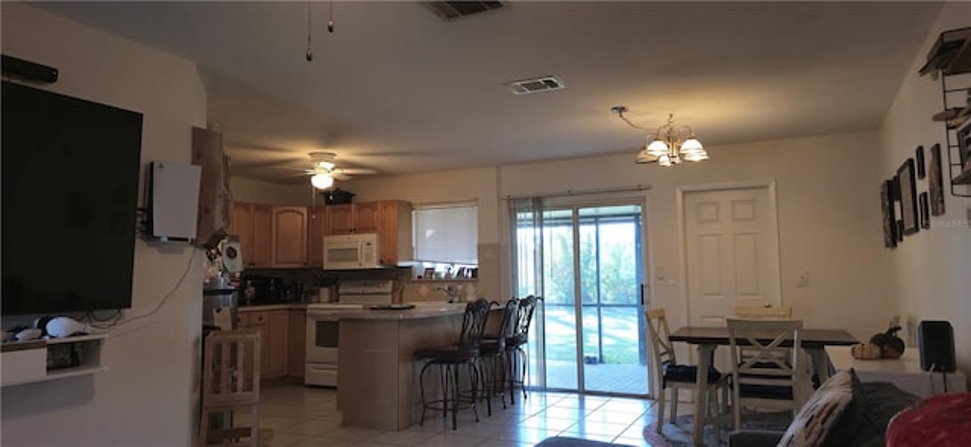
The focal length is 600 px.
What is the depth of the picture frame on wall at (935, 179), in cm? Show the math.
Edge pixels: (933, 145), (937, 216)
Actual size ≈ 35.9 cm
Size in pixels = sqrt((937 - 933)^2 + (216 - 145)^2) = 71 px
Depth = focal length * actual size / size in pixels = 600 * 35.9 / 71 = 303.4 cm
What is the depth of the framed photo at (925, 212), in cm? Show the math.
Edge pixels: (923, 191), (925, 229)
Actual size ≈ 21.0 cm
Size in pixels = sqrt((925 - 923)^2 + (229 - 191)^2) = 38 px
Depth = focal length * actual size / size in pixels = 600 * 21.0 / 38 = 331.6 cm
